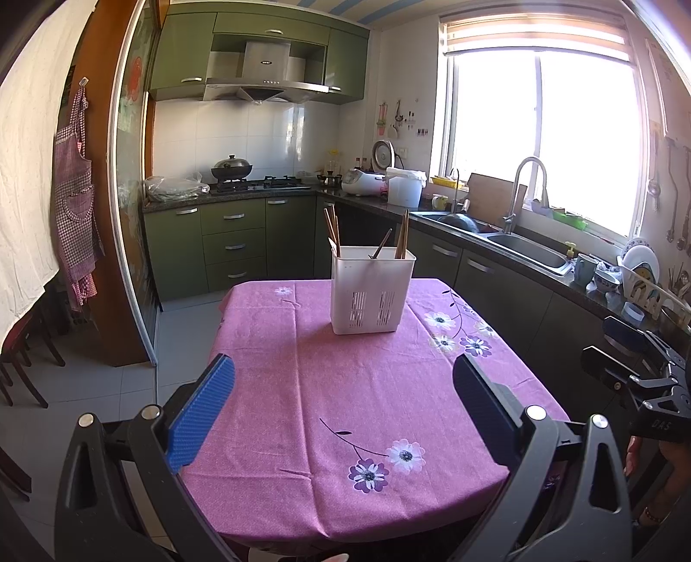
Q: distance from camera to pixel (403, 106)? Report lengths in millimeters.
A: 1674 mm.
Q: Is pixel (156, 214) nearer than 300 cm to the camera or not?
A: Yes.
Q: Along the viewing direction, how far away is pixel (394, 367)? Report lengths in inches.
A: 16.8 in.
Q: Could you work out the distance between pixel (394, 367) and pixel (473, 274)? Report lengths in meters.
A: 0.677 m.
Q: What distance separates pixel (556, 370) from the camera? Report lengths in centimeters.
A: 65.2 cm.
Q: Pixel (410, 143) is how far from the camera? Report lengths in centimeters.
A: 173.2 cm.
